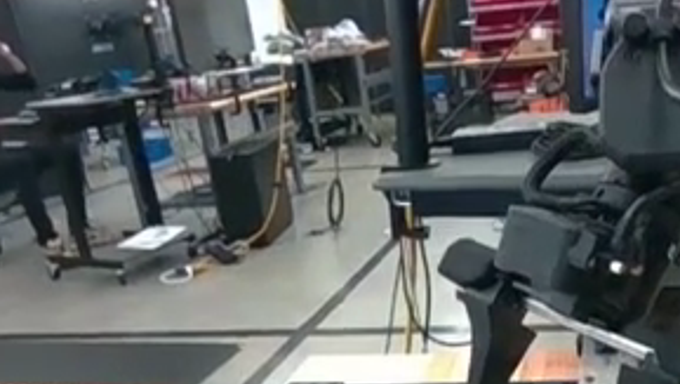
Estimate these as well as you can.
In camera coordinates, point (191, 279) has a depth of 408.5 cm.
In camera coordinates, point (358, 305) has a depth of 332.6 cm.
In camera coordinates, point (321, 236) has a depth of 447.5 cm.
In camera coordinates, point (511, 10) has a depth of 677.3 cm.
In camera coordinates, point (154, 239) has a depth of 433.8 cm.
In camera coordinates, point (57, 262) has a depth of 445.7 cm.
